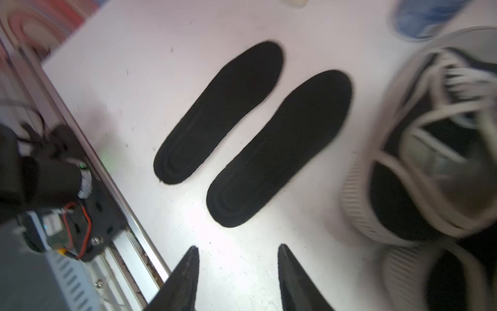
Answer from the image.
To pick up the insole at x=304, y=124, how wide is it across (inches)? 2.7 inches
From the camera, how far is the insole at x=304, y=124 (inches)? 9.1 inches
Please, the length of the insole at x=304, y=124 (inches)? 9.8 inches
